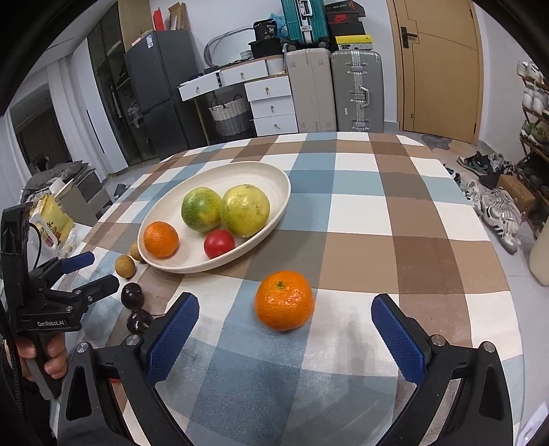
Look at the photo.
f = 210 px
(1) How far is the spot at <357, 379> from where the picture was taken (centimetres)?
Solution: approximately 10.6 centimetres
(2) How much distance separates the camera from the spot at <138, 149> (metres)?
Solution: approximately 2.373 metres
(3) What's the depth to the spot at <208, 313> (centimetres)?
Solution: approximately 17.2 centimetres
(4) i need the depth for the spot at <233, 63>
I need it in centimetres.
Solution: approximately 143.9 centimetres
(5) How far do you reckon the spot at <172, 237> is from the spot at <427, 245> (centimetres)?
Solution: approximately 28.0 centimetres
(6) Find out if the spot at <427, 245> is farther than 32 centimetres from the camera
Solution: nope
